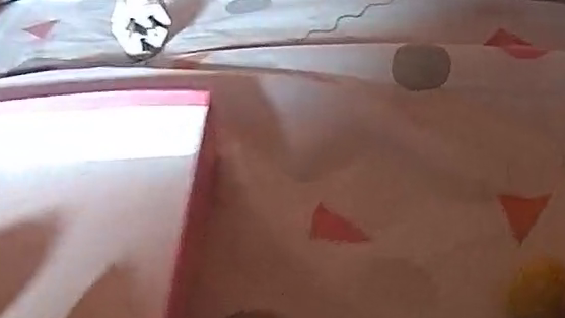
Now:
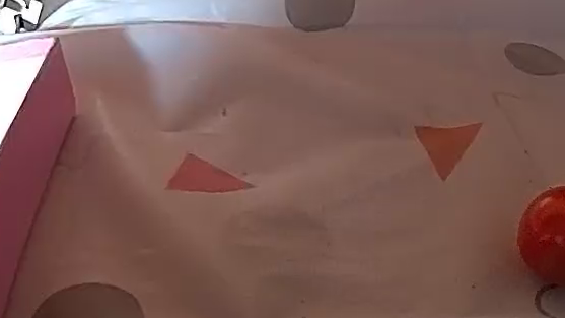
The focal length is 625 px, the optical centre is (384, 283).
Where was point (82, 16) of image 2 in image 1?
[209, 51]
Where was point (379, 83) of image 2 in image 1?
[470, 149]
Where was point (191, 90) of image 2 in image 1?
[316, 142]
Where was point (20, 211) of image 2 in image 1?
[193, 248]
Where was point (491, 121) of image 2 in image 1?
[559, 191]
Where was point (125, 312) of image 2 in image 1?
out of view
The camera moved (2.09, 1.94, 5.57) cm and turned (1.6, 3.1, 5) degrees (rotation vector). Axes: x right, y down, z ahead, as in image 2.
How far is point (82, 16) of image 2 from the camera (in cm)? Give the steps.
Match in image 1: (209, 51)
Lens distortion: too large to triangulate
Depth by eye: about 26.2 cm
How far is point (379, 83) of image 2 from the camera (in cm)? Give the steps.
Match in image 1: (470, 149)
Lens distortion: too large to triangulate
Depth by eye: about 23.0 cm
